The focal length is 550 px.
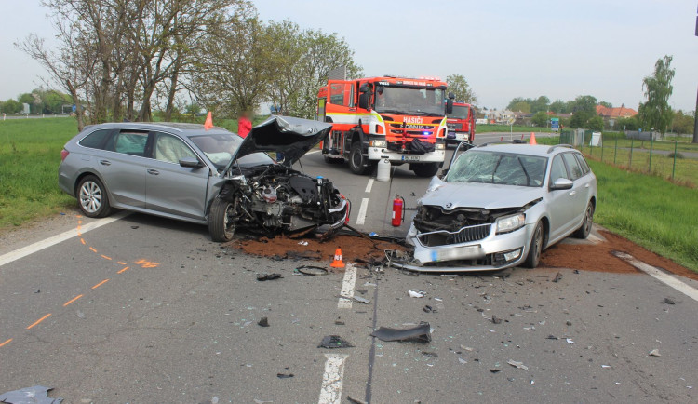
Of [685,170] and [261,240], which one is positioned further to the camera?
[685,170]

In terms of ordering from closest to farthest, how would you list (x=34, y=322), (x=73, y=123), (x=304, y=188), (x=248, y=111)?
(x=34, y=322) < (x=304, y=188) < (x=248, y=111) < (x=73, y=123)

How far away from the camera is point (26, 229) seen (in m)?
8.16

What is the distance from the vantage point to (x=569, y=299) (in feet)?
19.1

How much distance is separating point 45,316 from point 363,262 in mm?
3550

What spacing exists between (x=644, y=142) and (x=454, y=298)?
2333 inches

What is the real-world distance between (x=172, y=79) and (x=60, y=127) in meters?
34.9

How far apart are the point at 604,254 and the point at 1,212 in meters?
9.41

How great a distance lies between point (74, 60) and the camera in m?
15.8

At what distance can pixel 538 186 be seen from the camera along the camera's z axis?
7.30m

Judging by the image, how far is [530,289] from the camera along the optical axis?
6.09 m

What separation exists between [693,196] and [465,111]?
64.1 ft

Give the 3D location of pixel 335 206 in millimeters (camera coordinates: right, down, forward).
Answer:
(-204, 63, 8281)

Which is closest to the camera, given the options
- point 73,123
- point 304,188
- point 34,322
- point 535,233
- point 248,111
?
point 34,322

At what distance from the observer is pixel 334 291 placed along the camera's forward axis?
5738mm

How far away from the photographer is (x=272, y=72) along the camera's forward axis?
27.3m

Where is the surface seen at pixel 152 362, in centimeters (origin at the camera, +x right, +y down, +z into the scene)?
(-142, 116, 394)

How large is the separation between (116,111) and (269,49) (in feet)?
34.6

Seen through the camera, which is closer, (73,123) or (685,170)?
(685,170)

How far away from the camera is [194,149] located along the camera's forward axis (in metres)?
8.27

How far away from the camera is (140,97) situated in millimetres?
20719

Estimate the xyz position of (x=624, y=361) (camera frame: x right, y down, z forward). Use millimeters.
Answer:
(2150, 1248, 4277)

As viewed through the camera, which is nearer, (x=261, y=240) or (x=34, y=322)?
(x=34, y=322)
